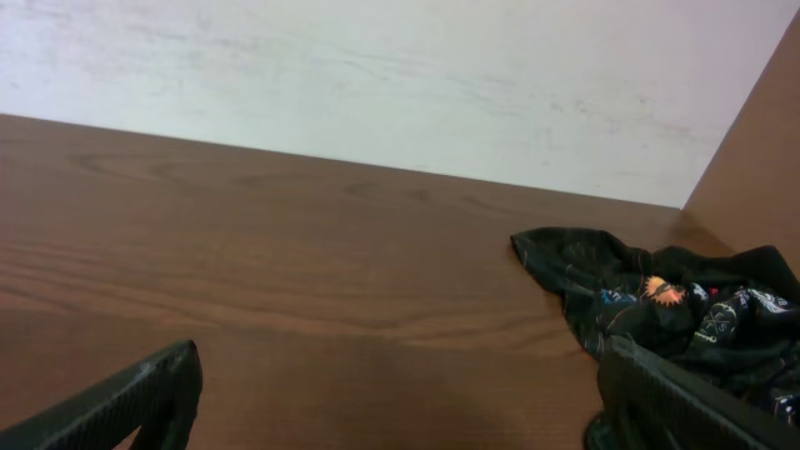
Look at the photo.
Determine if the black fabric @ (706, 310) is positioned left of the end effector.

No.

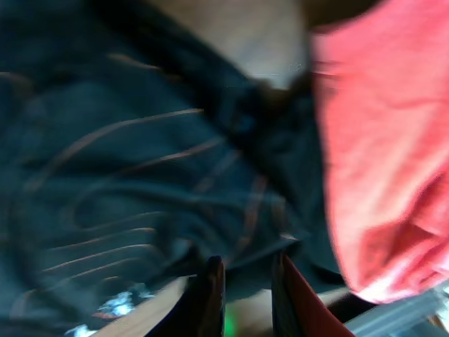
Determine if the dark cloth @ (60, 79) is positioned left of the end effector.

Yes.

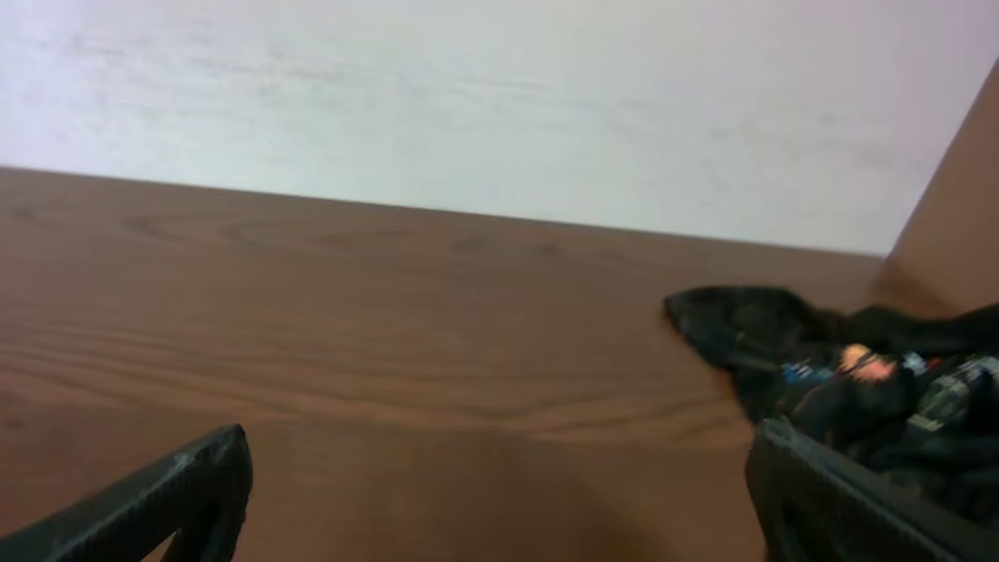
Determine if the black fabric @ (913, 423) is positioned left of the end effector.

No.

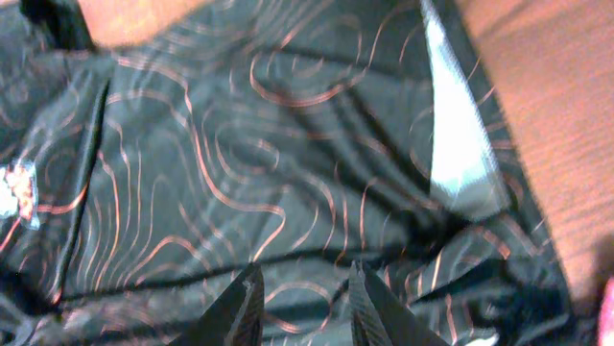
Determine if the lined fabric @ (224, 143) is positioned left of the end effector.

Yes.

